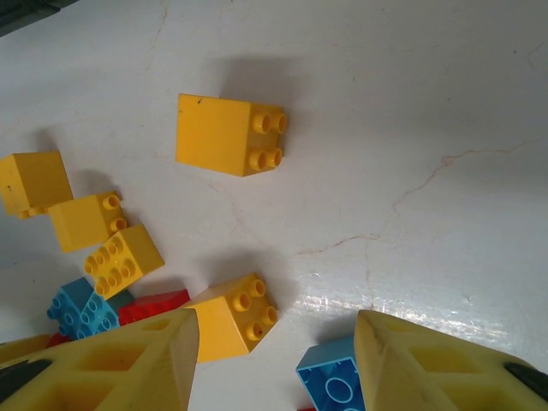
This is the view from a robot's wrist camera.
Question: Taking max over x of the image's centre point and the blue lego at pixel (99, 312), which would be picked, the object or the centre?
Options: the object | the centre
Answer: the centre

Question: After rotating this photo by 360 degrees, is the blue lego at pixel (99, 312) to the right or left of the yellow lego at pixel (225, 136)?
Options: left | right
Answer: left

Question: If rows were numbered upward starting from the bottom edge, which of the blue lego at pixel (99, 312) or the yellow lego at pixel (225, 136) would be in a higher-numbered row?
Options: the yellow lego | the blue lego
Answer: the yellow lego

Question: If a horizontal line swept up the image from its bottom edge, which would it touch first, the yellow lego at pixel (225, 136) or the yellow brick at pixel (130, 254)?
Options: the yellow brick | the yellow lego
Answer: the yellow brick

